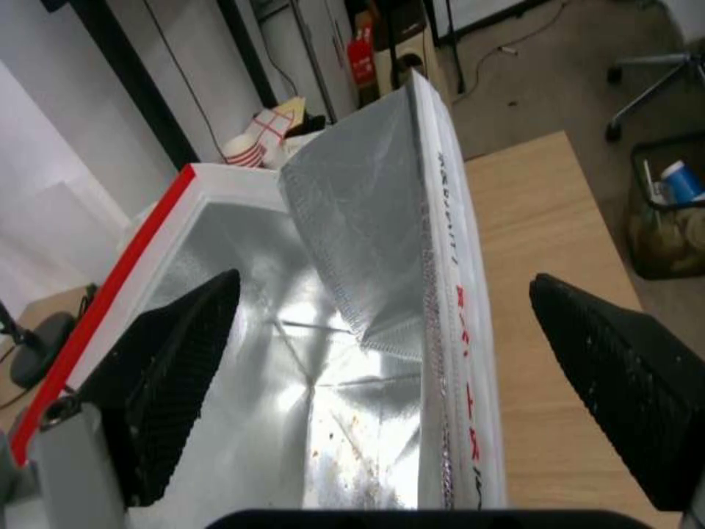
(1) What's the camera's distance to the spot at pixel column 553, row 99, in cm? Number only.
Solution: 183.7
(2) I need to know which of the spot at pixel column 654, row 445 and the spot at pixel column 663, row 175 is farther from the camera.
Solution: spot at pixel column 663, row 175
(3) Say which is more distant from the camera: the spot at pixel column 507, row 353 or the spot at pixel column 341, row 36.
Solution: spot at pixel column 341, row 36
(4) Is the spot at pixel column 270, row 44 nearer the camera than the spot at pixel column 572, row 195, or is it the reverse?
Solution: spot at pixel column 572, row 195
